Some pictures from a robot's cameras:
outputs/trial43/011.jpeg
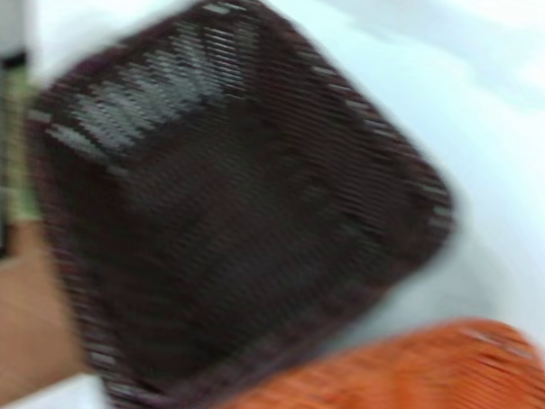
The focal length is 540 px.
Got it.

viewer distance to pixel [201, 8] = 414 millimeters
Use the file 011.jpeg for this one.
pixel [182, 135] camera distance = 463 millimeters
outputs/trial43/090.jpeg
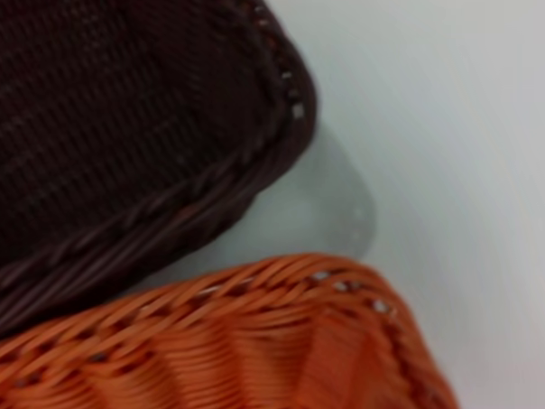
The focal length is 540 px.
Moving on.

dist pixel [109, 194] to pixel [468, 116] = 197 millimeters
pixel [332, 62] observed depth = 317 millimeters
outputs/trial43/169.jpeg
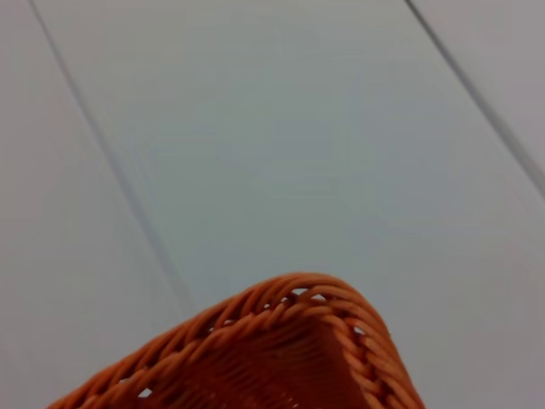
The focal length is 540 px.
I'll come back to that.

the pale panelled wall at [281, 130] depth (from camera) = 367 millimeters
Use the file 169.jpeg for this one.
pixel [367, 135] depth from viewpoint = 361 millimeters
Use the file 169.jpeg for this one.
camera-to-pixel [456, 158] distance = 351 millimeters
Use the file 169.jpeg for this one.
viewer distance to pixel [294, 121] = 369 millimeters
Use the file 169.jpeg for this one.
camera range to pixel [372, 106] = 371 millimeters
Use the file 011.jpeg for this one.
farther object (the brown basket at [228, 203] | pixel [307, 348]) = the brown basket at [228, 203]
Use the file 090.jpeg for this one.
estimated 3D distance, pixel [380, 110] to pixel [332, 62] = 41 millimeters
